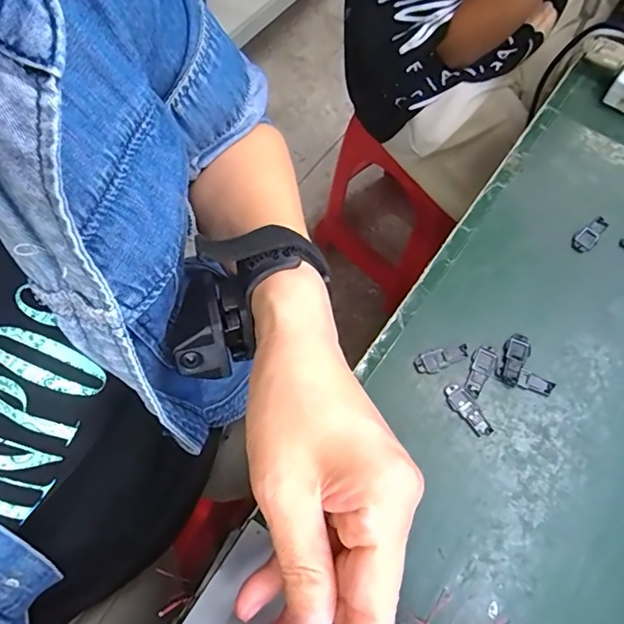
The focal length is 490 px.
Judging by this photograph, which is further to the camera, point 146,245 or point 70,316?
point 146,245

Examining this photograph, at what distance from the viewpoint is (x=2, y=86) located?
0.131 metres

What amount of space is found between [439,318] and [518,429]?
94 mm

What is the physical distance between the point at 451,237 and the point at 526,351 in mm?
107

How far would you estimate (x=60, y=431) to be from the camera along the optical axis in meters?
0.223

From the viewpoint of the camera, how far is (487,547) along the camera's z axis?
30.4 centimetres

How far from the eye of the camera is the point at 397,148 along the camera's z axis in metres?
0.762

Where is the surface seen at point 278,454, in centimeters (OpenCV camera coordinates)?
(-1.3, 5.5, 18.8)

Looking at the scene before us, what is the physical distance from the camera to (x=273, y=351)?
212mm

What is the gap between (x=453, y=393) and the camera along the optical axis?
344 millimetres

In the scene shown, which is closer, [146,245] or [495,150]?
[146,245]

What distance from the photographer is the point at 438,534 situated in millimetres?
309

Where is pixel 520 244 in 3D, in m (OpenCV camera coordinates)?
(0.172, -0.056, 0.403)

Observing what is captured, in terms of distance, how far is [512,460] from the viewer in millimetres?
327

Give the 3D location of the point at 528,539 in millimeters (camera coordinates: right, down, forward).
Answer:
(136, 143, 307)

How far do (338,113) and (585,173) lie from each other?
3.629 feet

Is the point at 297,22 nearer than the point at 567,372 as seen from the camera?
No

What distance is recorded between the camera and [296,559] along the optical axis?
185 mm

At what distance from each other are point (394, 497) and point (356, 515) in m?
0.015

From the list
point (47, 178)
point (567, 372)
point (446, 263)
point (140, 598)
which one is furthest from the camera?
point (140, 598)

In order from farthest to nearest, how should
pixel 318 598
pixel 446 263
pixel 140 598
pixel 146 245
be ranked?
1. pixel 140 598
2. pixel 446 263
3. pixel 146 245
4. pixel 318 598

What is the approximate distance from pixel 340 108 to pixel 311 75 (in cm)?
16.3

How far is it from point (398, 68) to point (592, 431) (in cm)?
53.3
